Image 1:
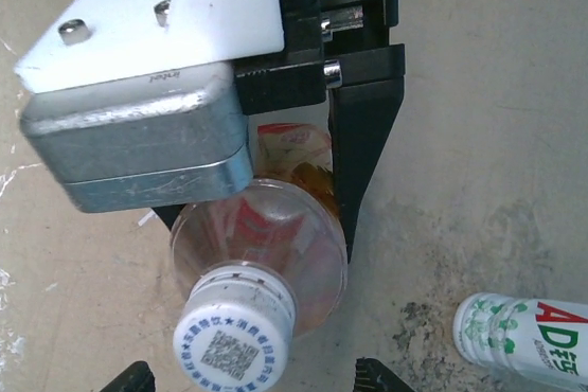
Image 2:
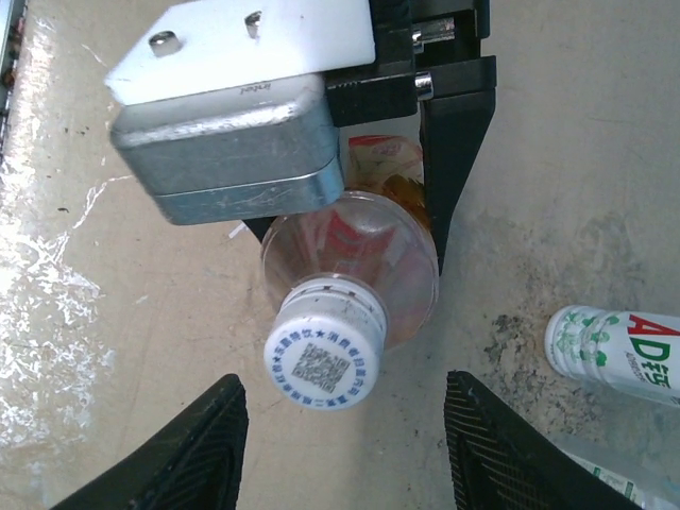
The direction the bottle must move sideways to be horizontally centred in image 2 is left.
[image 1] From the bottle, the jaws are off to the left as seen in the photo.
